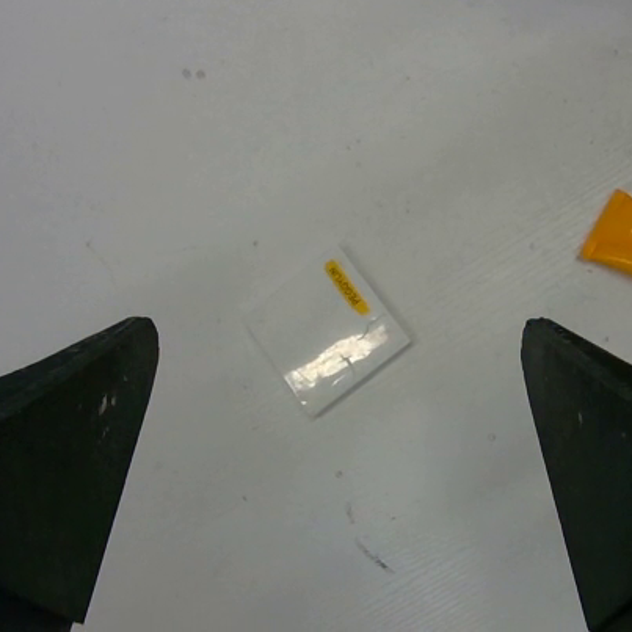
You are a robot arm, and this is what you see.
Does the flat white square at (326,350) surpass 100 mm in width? no
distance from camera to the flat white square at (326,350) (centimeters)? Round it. 37
